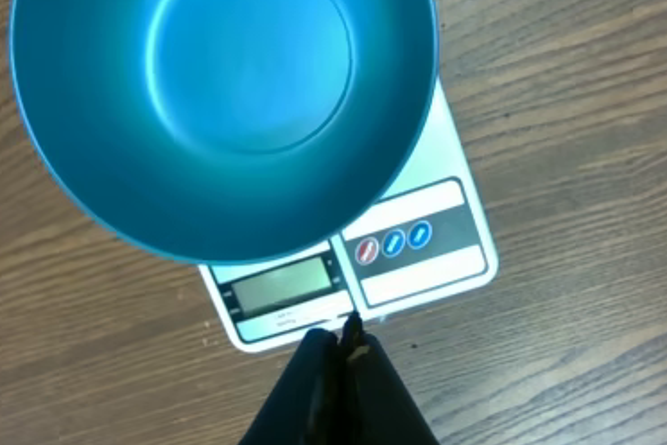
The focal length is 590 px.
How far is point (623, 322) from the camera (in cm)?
31.4
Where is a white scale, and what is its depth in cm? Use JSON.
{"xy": [411, 257], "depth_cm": 30.5}
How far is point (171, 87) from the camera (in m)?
0.28
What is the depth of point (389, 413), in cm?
6.6
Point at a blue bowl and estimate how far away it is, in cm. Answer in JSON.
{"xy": [225, 18], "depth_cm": 28.1}
